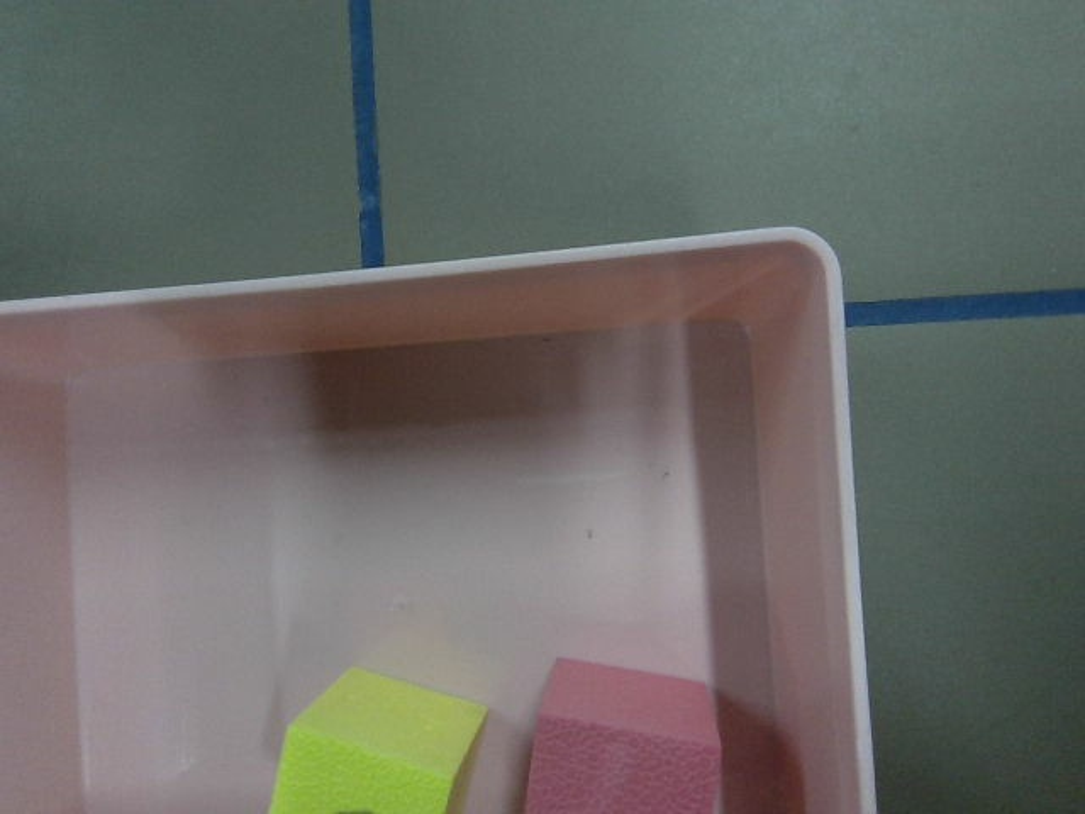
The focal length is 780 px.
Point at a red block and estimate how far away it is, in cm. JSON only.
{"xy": [628, 738], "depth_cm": 26.2}
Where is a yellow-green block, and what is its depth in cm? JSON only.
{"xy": [382, 745], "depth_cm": 27.8}
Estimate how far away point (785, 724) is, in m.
0.310
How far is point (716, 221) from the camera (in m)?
0.325
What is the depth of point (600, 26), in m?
0.334
